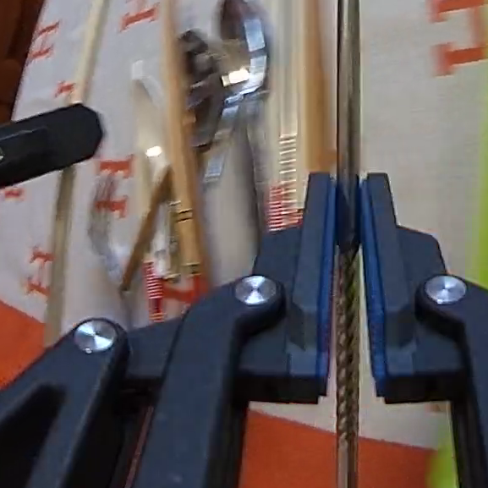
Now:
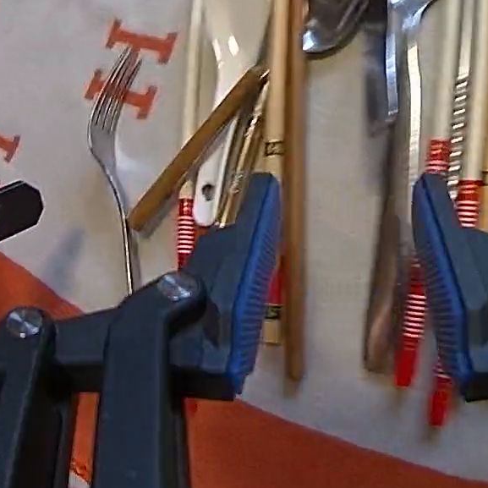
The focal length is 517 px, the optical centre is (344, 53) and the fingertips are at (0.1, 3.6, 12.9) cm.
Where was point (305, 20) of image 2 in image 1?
[192, 126]
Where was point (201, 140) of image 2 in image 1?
[148, 222]
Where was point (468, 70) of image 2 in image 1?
[293, 130]
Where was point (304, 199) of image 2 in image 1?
[208, 250]
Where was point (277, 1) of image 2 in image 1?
[169, 118]
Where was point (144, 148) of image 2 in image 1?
[125, 236]
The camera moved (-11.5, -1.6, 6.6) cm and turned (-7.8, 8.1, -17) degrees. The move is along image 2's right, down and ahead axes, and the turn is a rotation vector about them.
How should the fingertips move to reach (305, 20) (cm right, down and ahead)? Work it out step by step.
Match in image 1: (192, 126)
Lens distortion: small
With the camera's turn undone = (192, 126) rotated by (7.8, -8.1, 17) degrees = (105, -3)
Shift in x = 105 - 305 = -200 px
Pixels from centre = 105 - 344 = -239 px
Depth = (focal length * move right - pixels from centre * move ahead) / shift = (517 * (-11.5) - (-239) * 6.6) / (-200) = (-5945.5 - (-1577.4)) / (-200) = -4368.1 / (-200) = 21.8 cm
Right of the camera = (x - centre x) * depth / focal length = (305 - 344) * 21.8 / 517 = -1.6 cm
Down from the camera = (y - centre y) * depth / focal length = (20 - 53) * 21.8 / 517 = -1.4 cm
From the fingertips = (right, down, depth) - fingertips = (-1.6, -1.4, 21.8) - (0.1, 3.6, 12.9) = (-1.7, -5.0, 8.9) cm
Between the fingers? no
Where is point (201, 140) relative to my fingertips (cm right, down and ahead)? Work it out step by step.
Match in image 1: (148, 222)
Lens distortion: too large to triangulate
Depth by eye: about 19.8 cm
Right of the camera: about -5.7 cm
Down from the camera: about 3.5 cm
From the fingertips = (right, down, depth) - fingertips = (-5.7, 3.5, 19.8) - (0.1, 3.6, 12.9) = (-5.8, -0.1, 6.9) cm
Between the fingers? no
